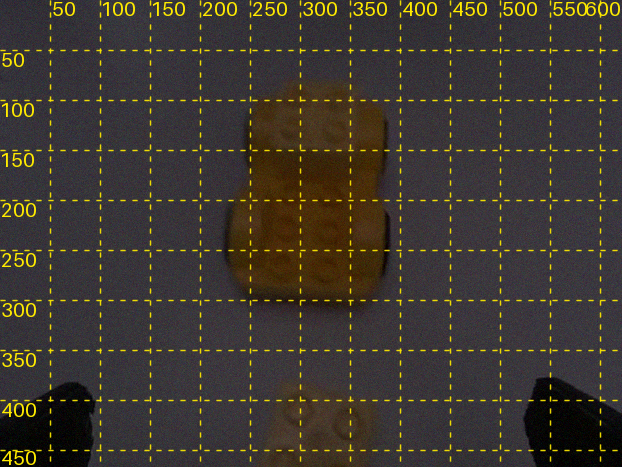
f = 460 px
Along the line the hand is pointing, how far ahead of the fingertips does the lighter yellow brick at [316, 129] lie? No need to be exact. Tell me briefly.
About 4 inches, forward only.

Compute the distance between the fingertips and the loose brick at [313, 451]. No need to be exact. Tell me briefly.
roughly 2 inches

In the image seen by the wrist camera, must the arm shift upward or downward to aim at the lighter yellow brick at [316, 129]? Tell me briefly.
The answer is up.

